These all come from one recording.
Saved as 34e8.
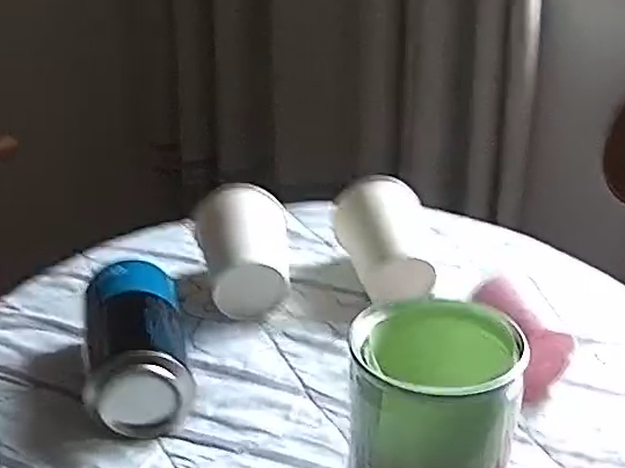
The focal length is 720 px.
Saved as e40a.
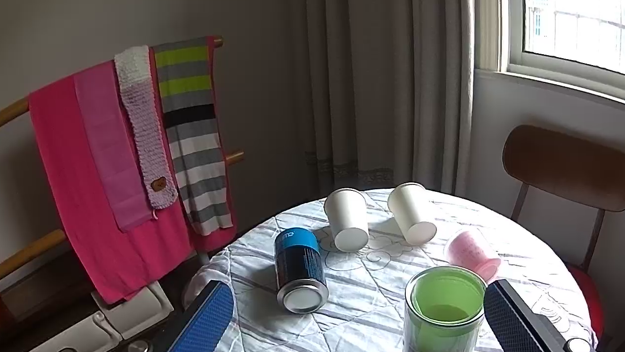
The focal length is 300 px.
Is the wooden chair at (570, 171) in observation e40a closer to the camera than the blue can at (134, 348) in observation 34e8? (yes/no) no
